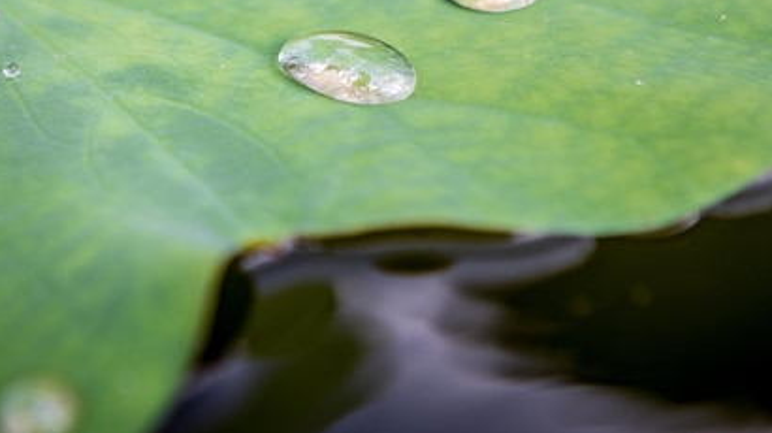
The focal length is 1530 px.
Input: How long is the tiny water bead at (349, 68) from one end to the other? Tell me briefly.
Output: Best guess, 1.7 cm.
